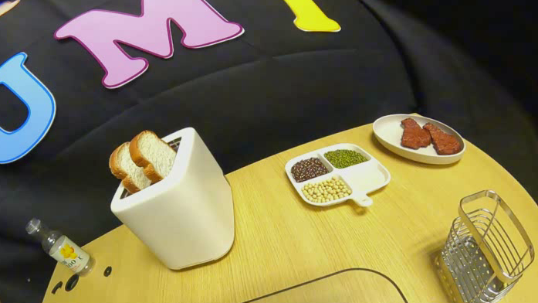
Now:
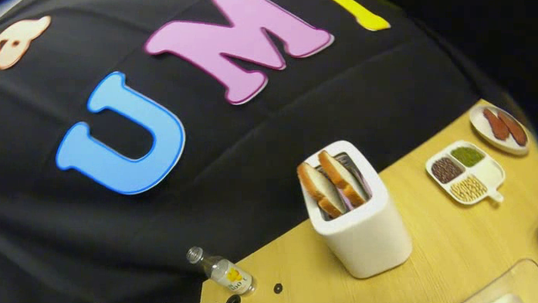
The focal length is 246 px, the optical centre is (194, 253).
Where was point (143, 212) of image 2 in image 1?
[10, 182]
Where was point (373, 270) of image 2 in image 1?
[183, 261]
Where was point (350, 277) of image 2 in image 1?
[164, 267]
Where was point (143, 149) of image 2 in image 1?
[17, 123]
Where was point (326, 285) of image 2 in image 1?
[146, 273]
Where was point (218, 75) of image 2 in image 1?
[103, 60]
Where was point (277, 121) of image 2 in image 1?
[144, 107]
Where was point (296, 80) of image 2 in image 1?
[179, 70]
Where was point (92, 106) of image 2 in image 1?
out of view
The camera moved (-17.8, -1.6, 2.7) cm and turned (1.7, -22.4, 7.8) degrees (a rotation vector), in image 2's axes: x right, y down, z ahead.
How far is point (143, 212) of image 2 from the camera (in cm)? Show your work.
Same point in image 1: (10, 182)
Lens distortion: too large to triangulate
Depth by eye ≈ 72.3 cm
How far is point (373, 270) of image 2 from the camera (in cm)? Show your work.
Same point in image 1: (183, 261)
Lens distortion: too large to triangulate
Depth by eye ≈ 34.9 cm
